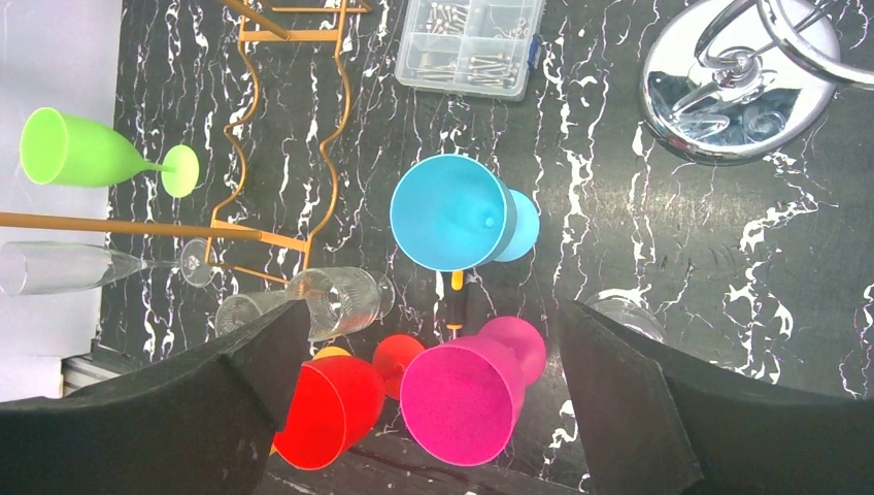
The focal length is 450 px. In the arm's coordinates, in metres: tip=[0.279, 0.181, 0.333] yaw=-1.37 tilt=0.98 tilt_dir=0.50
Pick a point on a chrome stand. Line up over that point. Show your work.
Chrome stand: at (736, 95)
Going straight down, the gripper lands at: (555, 282)
Gap right in the image ≈ 0.155 m
Gap up in the image ≈ 0.156 m
Image right, in the arm's axes = (cos(yaw), sin(yaw)) = (cos(-1.37), sin(-1.37)) = (0.199, -0.980)
Image up, in the arm's axes = (-sin(yaw), cos(yaw)) = (0.980, 0.199)
Move = gap right * image right + gap up * image up = 0.155 * (0.199, -0.980) + 0.156 * (0.980, 0.199) = (0.184, -0.121) m
New position = tip + move = (0.279, 0.181) + (0.184, -0.121) = (0.463, 0.060) m
Distance to move = sqrt(0.184^2 + (-0.121)^2) = 0.220 m
Lined up before the move (within 0.02 m)? 0.220 >= 0.02, so no
